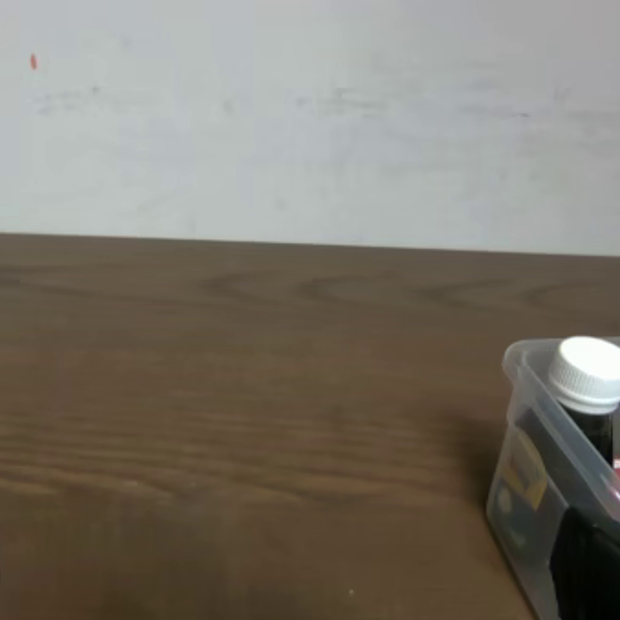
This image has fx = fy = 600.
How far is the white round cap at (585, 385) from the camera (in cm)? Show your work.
Actual span ≈ 3.2 cm
Edges: (577, 411), (601, 340)
Apparent span = √((601 - 577)² + (411 - 340)²) = 75 px
Distance from the camera = focal length × actual span / apparent span = 600 × 3.2 / 75 = 25.6 cm
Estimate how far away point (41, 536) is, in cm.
29.5
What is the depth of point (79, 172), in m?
0.579
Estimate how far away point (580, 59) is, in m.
0.529
